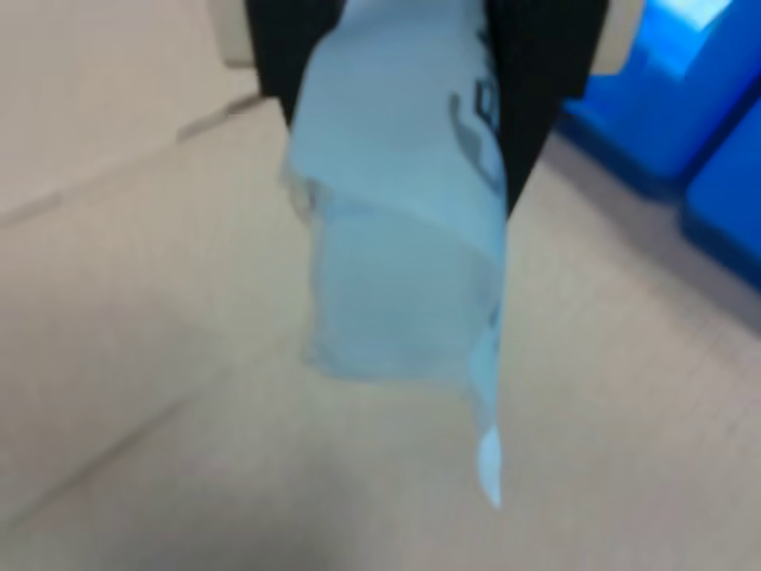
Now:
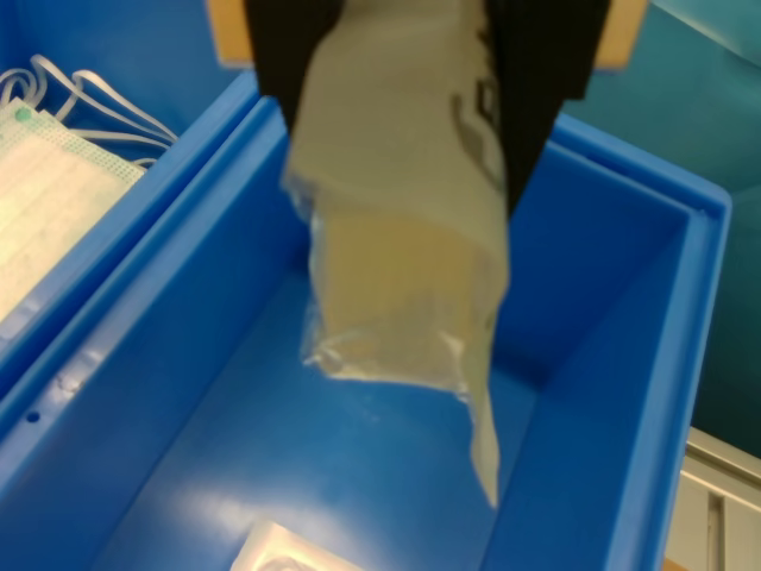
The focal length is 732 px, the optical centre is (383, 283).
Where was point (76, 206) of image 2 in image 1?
out of view
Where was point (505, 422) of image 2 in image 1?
out of view
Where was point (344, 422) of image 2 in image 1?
out of view
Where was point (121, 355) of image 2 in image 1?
out of view
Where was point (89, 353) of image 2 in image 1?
out of view
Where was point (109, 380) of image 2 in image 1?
out of view
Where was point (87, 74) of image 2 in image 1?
out of view
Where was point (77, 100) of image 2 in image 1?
out of view
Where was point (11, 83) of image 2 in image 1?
out of view
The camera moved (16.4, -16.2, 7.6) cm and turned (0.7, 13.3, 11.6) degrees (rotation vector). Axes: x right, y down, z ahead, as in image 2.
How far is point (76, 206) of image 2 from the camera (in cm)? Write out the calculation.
In image 1: out of view, so can't triangulate
Depth by eye ≈ 31.4 cm
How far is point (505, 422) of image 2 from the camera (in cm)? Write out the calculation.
In image 1: out of view, so can't triangulate
Depth by eye ≈ 32.1 cm
